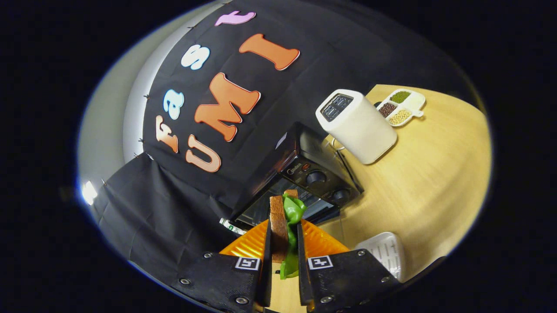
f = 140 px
Please tell me the depth of pixel x=189, y=217 as seen from the camera.
Answer: It's roughly 88.2 centimetres from the lens.
how far apart pixel x=209, y=200 and pixel x=276, y=58
Answer: About 122.9 centimetres.
Locate the black toaster oven and estimate the distance from the camera (cm).
Answer: x=304, y=173, 21.4 centimetres
